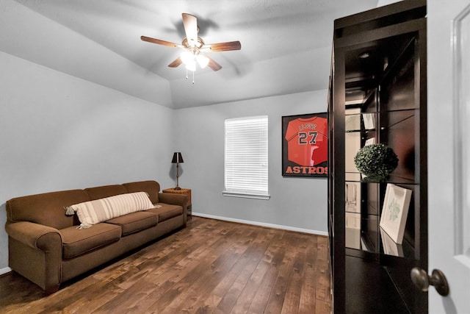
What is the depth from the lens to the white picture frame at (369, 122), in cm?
149.7
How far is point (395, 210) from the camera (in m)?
1.19
